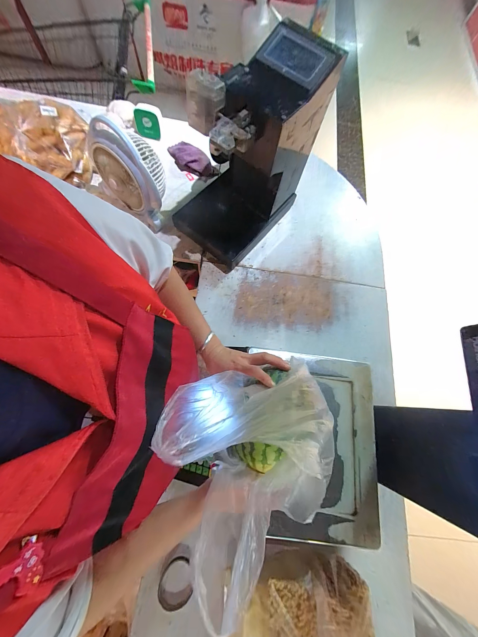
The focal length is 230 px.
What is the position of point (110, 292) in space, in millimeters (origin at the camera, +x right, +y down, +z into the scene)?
(-128, -26, 233)

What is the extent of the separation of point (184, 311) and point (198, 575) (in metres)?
0.347

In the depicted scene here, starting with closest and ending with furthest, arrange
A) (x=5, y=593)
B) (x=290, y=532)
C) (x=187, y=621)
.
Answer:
(x=5, y=593) < (x=290, y=532) < (x=187, y=621)

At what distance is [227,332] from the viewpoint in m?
0.708

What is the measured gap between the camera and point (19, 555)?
16.6cm

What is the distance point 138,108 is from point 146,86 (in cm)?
23.8

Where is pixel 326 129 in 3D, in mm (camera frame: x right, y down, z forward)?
(434, -932, 1160)

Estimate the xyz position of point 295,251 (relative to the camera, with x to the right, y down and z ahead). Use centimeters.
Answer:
(19.4, -23.2, 80.8)

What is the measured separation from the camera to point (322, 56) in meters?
0.455

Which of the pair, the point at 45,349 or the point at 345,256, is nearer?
the point at 45,349

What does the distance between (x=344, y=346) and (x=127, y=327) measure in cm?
63.5

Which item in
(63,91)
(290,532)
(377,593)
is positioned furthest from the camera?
(63,91)

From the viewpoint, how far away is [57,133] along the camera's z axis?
27.26 inches

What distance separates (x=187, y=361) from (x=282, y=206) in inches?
25.33

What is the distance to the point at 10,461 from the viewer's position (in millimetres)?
167

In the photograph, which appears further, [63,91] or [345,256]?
[63,91]

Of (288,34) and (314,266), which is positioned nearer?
(288,34)

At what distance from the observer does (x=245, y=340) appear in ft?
2.308

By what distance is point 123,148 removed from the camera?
599mm

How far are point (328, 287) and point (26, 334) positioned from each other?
2.505 ft

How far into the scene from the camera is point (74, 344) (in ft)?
0.639

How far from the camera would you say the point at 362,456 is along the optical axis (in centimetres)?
48.7

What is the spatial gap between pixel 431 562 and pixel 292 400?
1.659m
